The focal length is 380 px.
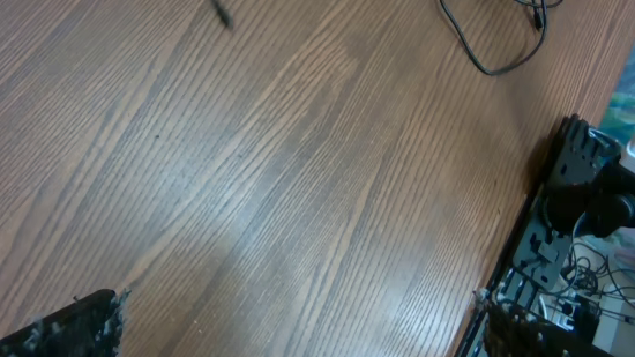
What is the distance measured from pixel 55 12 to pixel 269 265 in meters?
0.36

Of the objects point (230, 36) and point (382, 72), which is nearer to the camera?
point (230, 36)

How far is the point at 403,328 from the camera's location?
0.45 metres

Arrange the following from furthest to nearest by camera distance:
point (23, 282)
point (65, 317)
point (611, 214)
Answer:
1. point (611, 214)
2. point (23, 282)
3. point (65, 317)

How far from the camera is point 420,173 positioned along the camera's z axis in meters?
0.48

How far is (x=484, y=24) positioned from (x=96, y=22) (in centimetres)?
50.6

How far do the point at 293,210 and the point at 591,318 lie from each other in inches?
69.04

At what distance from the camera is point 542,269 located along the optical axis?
476mm

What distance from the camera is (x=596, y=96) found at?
1.914 ft

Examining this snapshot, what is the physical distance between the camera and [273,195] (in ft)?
1.40

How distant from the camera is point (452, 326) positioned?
463 millimetres

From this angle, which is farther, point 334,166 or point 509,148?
point 509,148

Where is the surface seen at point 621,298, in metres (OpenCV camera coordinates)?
(1.199, 0.474, 1.491)

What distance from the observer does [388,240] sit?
0.46 m

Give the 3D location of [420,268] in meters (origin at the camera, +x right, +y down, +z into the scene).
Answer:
(0.127, 0.111, 0.463)

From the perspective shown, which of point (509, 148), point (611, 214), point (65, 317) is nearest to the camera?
point (65, 317)

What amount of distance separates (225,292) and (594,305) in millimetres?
1719

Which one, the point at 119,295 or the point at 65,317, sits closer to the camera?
the point at 65,317

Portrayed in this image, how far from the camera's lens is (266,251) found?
16.38 inches

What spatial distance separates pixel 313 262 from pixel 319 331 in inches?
2.97

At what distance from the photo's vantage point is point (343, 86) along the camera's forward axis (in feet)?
1.54

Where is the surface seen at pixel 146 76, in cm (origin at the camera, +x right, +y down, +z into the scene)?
(-18.9, -11.2, 40.9)

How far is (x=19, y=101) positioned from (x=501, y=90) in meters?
0.59
